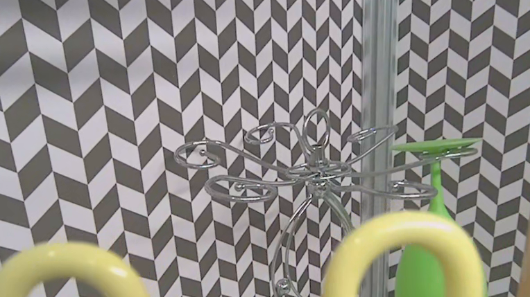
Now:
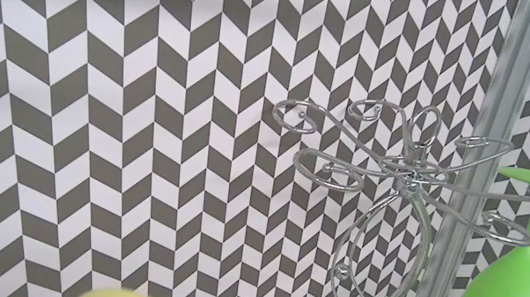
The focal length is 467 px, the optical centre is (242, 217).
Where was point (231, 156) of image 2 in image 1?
[146, 212]
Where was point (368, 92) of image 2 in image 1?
[258, 119]
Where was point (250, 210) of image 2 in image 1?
[179, 260]
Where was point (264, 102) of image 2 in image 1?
[164, 152]
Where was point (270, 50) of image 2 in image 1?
[156, 102]
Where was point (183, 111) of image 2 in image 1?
[86, 180]
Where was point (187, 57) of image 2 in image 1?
[76, 127]
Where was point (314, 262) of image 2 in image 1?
[256, 293]
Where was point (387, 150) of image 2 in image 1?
[291, 167]
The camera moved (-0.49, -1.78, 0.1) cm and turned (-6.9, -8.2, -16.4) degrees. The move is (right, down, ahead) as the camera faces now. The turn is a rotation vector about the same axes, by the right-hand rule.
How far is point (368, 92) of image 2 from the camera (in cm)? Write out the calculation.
Same point in image 1: (258, 119)
Lens distortion: small, but non-square pixels can throw off triangulation
Depth by eye ≈ 45.5 cm
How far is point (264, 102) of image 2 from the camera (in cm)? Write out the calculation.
Same point in image 1: (164, 152)
Lens distortion: small, but non-square pixels can throw off triangulation
Depth by eye ≈ 40.3 cm
